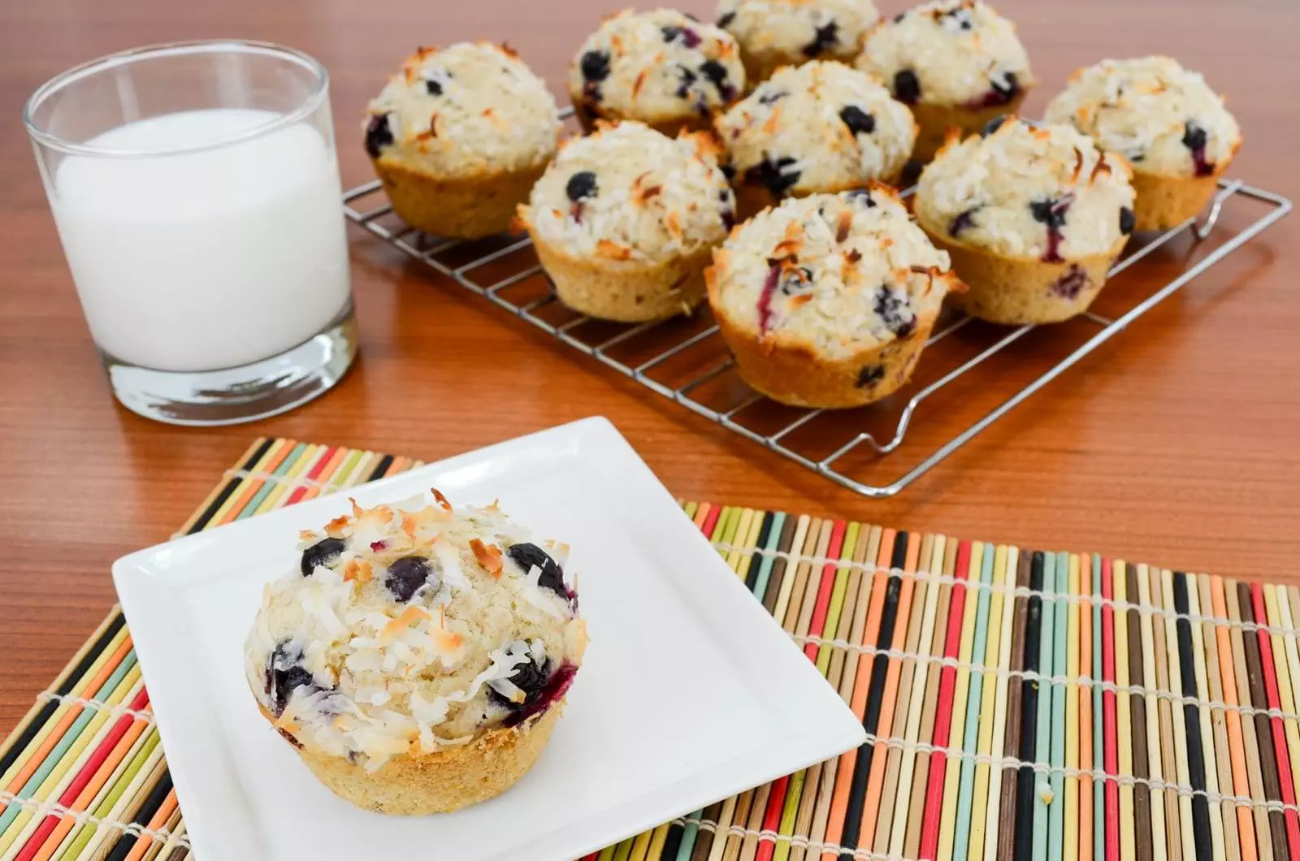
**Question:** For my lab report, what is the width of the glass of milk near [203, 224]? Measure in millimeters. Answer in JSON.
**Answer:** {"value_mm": 77}

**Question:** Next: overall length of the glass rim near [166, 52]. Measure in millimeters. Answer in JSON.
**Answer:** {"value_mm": 85}

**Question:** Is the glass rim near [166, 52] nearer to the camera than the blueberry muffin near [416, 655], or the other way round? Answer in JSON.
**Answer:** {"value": "blueberry muffin"}

